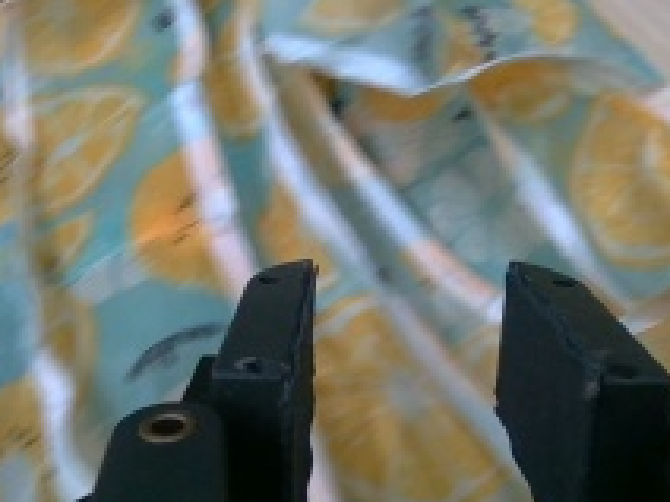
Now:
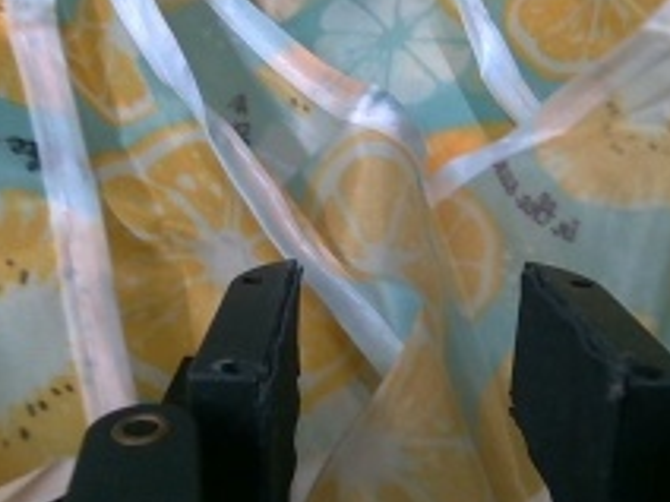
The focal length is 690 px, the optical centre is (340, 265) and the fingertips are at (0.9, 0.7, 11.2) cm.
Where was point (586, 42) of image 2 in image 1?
[641, 225]
